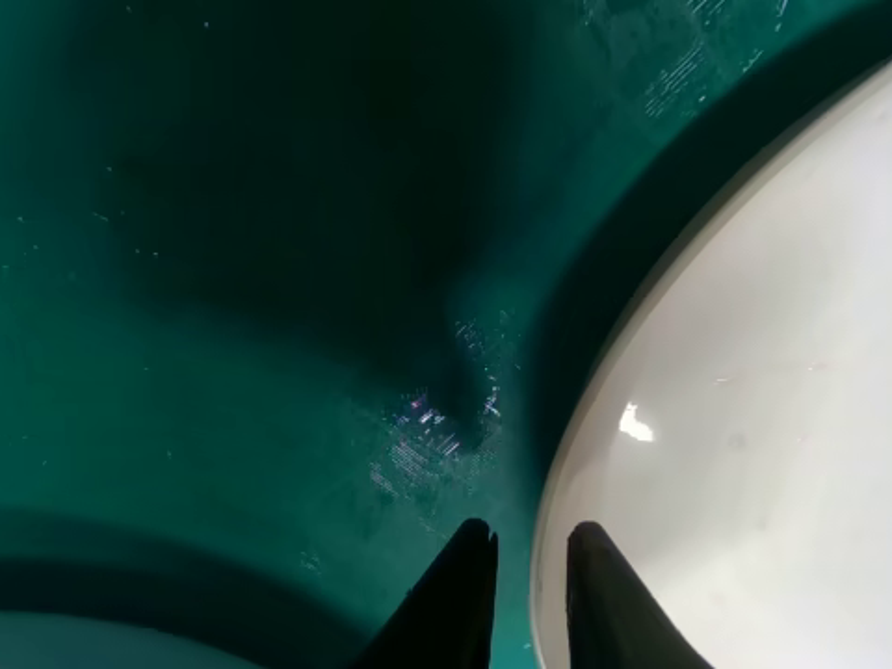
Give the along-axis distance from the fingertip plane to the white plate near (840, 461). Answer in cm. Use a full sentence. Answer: For the fingertips to be even with the white plate near (840, 461), the arm must advance 2.4 cm.
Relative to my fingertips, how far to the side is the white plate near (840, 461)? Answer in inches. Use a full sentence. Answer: The sideways correction needed to align the end effector with the white plate near (840, 461) is 2.4 in to the right.
